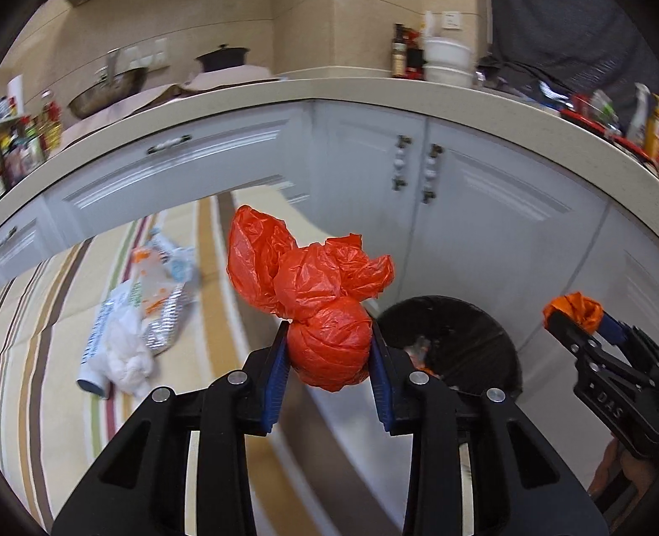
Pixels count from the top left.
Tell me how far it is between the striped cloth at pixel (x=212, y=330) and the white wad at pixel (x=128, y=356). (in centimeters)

7.4 cm

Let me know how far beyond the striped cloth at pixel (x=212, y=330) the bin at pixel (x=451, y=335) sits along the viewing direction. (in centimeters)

26.1 cm

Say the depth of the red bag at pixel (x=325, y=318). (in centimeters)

9.5 cm

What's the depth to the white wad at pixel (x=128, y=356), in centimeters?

13.2 cm

